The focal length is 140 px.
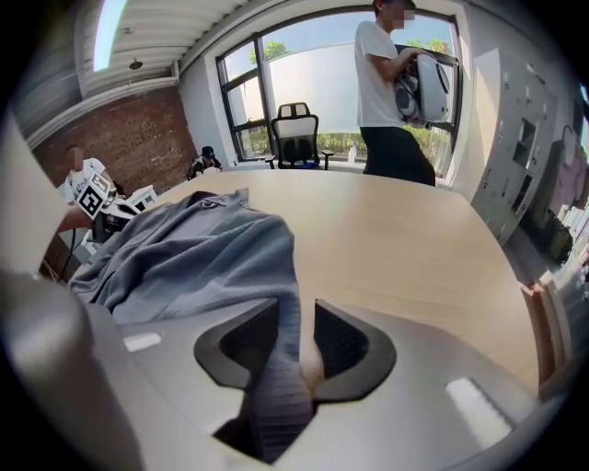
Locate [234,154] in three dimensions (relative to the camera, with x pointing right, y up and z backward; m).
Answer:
(-1.269, 1.561, -2.382)

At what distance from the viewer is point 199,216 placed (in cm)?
19.6

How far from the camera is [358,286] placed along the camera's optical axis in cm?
12.0

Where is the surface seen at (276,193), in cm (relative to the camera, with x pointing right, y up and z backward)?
(-4.7, 8.4, -28.8)

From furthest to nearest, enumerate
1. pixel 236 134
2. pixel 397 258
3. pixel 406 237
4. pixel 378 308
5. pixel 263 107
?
pixel 236 134
pixel 263 107
pixel 406 237
pixel 397 258
pixel 378 308

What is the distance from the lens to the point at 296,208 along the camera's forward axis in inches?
9.26

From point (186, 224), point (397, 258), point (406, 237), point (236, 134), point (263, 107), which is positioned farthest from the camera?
point (236, 134)

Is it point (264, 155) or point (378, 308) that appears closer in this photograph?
point (378, 308)

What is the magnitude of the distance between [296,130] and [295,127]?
0.03m

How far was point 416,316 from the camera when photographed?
88 millimetres

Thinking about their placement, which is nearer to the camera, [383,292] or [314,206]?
[383,292]

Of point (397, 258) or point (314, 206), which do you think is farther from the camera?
point (314, 206)

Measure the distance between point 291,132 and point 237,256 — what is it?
5.346 feet

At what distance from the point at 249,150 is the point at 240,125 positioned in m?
0.49

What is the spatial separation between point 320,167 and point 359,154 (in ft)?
2.51

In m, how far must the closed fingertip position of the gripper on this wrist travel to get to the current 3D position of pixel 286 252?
0.05

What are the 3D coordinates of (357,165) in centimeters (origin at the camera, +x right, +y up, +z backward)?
(76.3, 87.7, -160.8)

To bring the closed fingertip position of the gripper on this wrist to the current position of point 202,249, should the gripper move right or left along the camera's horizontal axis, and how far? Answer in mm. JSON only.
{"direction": "left", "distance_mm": 90}

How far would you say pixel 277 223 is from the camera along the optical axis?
0.512 ft

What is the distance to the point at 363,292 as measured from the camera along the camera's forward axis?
115 mm

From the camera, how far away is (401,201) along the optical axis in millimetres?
222

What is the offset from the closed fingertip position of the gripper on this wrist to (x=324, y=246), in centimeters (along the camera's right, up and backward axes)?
(3.8, 3.7, -5.7)

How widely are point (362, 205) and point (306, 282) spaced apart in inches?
6.56

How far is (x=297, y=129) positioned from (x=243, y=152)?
5.419ft

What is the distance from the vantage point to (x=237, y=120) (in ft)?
6.60

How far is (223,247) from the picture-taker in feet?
0.45
